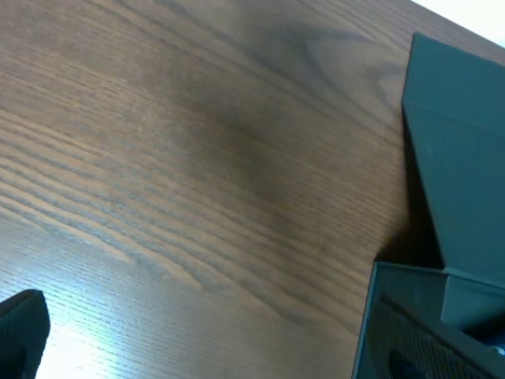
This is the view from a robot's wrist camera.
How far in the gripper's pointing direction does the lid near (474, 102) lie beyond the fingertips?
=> Something like 11.9 inches.
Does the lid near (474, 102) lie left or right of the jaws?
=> Right, I think.
